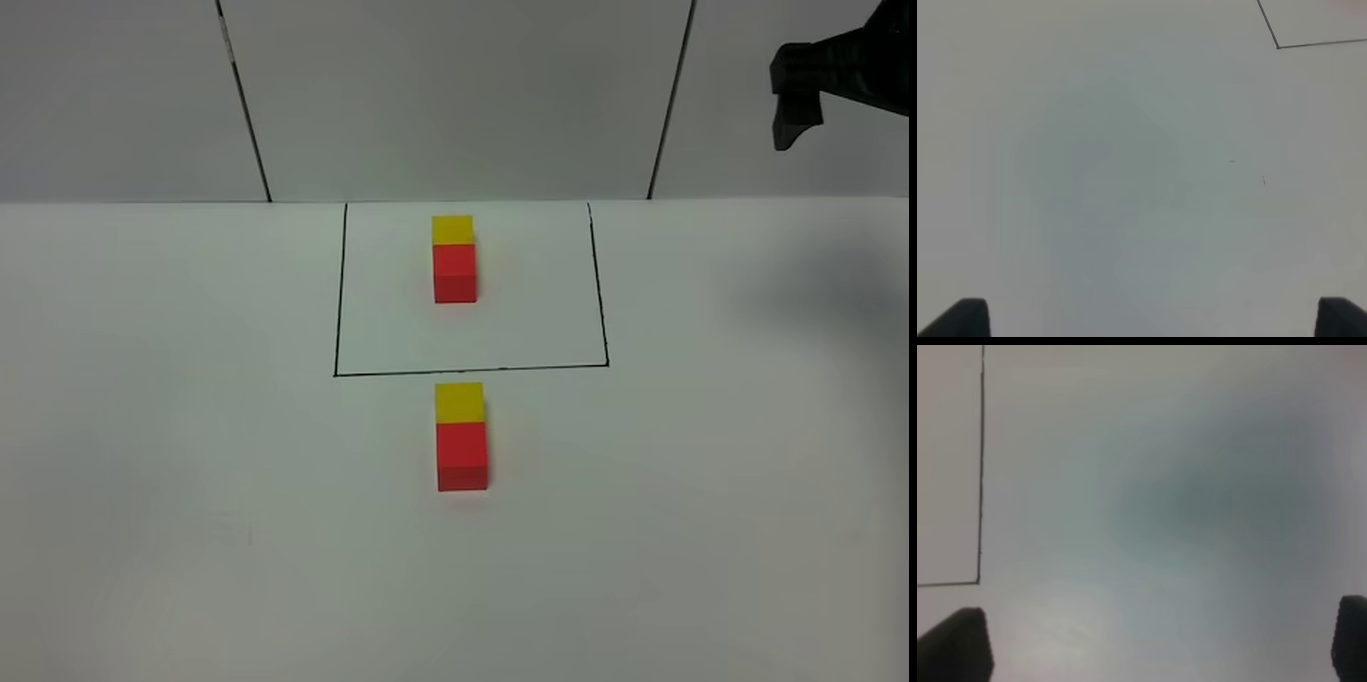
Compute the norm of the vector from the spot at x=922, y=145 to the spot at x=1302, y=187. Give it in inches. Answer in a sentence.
The segment joining the spot at x=922, y=145 and the spot at x=1302, y=187 has a length of 11.1 inches.
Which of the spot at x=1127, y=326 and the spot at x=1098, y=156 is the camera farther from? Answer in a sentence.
Measured from the camera, the farther of the spot at x=1127, y=326 and the spot at x=1098, y=156 is the spot at x=1098, y=156.
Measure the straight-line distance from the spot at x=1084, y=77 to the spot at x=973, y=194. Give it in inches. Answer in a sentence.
Taking depth into account, the spot at x=1084, y=77 and the spot at x=973, y=194 are 5.3 inches apart.
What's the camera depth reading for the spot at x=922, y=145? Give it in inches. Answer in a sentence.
The distance from the camera to the spot at x=922, y=145 is 13.1 inches.
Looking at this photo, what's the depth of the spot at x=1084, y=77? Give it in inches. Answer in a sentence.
From the lens, the spot at x=1084, y=77 is about 14.6 inches away.
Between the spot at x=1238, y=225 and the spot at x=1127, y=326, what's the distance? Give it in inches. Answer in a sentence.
The distance from the spot at x=1238, y=225 to the spot at x=1127, y=326 is 3.9 inches.
